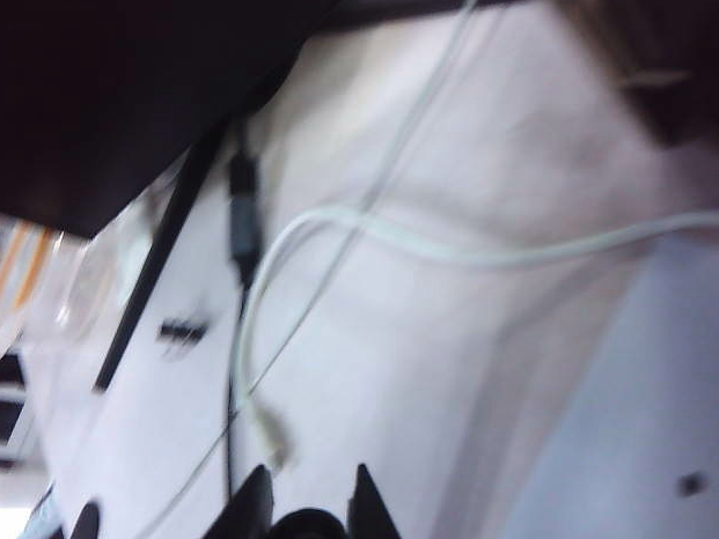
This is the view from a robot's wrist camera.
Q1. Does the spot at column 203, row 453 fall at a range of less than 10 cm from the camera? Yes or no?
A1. no

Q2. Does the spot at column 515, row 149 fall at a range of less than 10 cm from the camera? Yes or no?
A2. no

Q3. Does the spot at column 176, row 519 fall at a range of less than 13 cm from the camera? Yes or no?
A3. no

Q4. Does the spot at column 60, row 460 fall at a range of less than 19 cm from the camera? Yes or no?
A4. no

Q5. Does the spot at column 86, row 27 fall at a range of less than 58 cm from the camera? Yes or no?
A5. yes

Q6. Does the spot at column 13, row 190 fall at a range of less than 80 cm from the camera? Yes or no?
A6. yes

